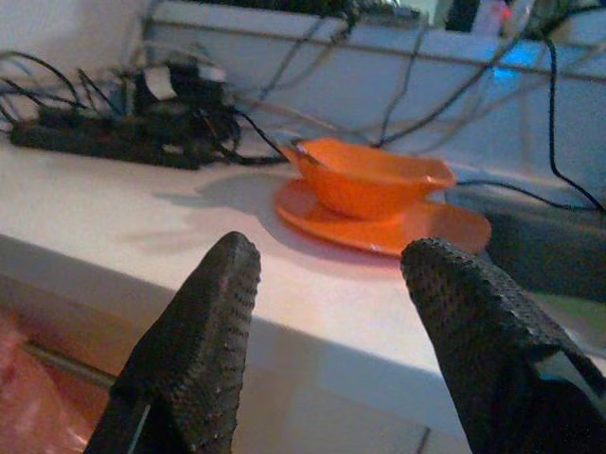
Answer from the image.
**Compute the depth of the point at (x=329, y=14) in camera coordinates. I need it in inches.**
Close to 25.7 in.

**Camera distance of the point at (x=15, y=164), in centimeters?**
Close to 45.7 cm.

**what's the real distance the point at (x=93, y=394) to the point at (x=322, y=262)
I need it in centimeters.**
21.4 cm or so.

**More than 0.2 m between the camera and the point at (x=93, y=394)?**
Yep

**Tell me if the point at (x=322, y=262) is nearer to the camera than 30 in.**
Yep

